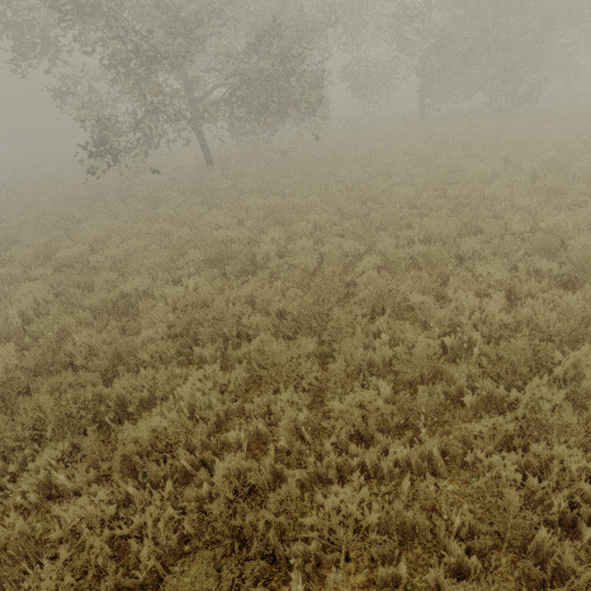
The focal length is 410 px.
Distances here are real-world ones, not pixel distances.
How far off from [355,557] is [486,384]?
220 cm

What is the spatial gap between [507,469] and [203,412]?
10.8 feet

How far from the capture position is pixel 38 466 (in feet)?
14.9

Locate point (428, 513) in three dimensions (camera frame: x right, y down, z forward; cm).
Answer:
(118, 193, 340)

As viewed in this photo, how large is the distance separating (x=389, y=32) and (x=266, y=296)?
1982 cm

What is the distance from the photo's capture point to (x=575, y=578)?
2349mm

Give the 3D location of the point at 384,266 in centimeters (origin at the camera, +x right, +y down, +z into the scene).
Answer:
(183, -56, 804)

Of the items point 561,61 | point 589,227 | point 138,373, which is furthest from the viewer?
point 561,61

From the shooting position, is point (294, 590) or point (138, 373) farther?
point (138, 373)

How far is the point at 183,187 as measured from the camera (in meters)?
17.2

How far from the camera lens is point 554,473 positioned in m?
3.06

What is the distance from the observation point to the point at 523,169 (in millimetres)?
11874

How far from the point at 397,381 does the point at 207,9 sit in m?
15.5

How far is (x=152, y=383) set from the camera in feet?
18.0

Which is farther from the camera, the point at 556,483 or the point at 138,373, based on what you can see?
the point at 138,373

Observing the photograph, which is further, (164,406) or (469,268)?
(469,268)

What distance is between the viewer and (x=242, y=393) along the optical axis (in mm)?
5294

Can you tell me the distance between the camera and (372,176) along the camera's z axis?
44.7 ft

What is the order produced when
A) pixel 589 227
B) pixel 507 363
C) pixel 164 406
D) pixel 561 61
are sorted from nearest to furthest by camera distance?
pixel 507 363 < pixel 164 406 < pixel 589 227 < pixel 561 61

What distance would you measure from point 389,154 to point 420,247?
998 centimetres

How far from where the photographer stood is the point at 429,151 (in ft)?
53.1

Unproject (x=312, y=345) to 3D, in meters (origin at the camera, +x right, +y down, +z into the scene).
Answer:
(0.26, 0.69, 5.49)
